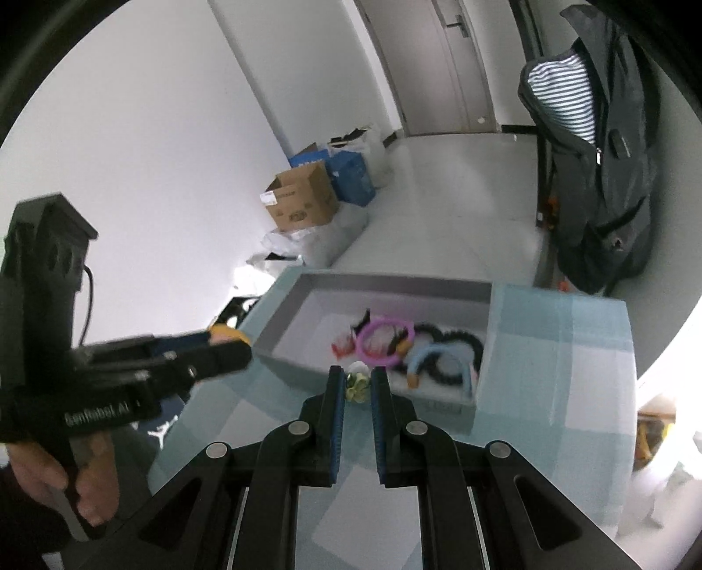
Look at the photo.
estimated depth of the small pale-green trinket at 356,380 ... 0.123 metres
the surface at 363,434 z-depth ... 0.198 metres
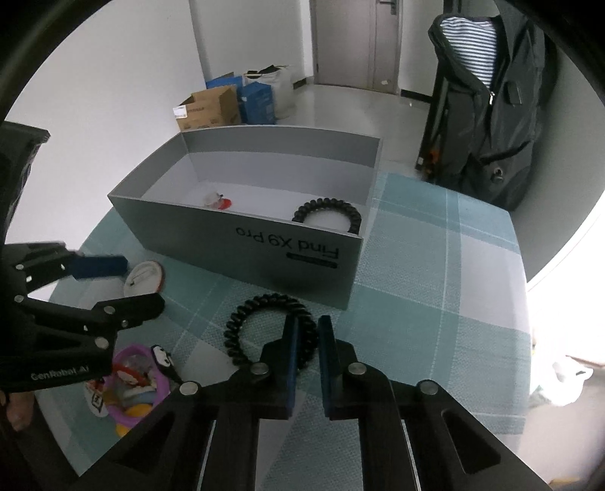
estimated depth of the checked worktop at 435,271 ... 0.143 metres
the grey box at 241,241 z-depth ... 0.108 metres
